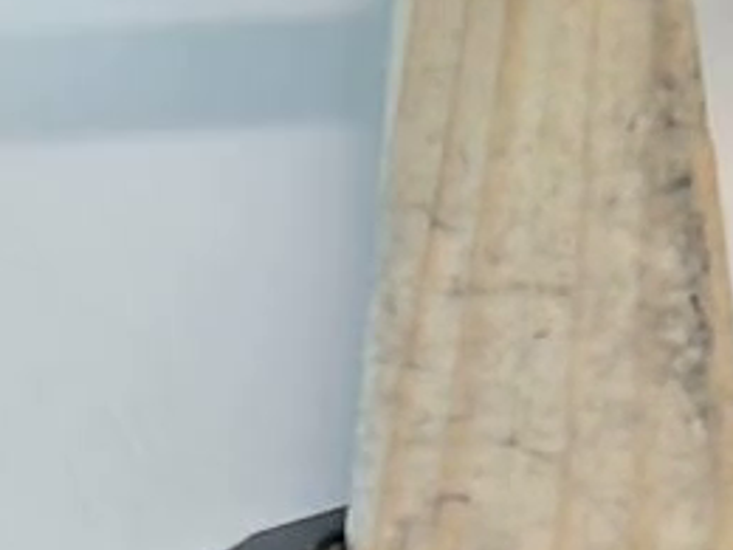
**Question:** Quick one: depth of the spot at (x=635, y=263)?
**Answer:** 9.2 cm.

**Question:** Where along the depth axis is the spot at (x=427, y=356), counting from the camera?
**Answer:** 9.1 cm.

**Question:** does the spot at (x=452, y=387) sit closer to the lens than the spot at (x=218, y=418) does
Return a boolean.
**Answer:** True

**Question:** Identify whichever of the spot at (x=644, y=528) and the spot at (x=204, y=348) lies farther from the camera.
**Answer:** The spot at (x=204, y=348).

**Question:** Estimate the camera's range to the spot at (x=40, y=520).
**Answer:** 10.7 cm.

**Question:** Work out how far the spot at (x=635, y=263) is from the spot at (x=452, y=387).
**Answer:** 2.5 cm.

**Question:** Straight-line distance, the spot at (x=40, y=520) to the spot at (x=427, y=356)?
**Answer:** 5.2 cm.

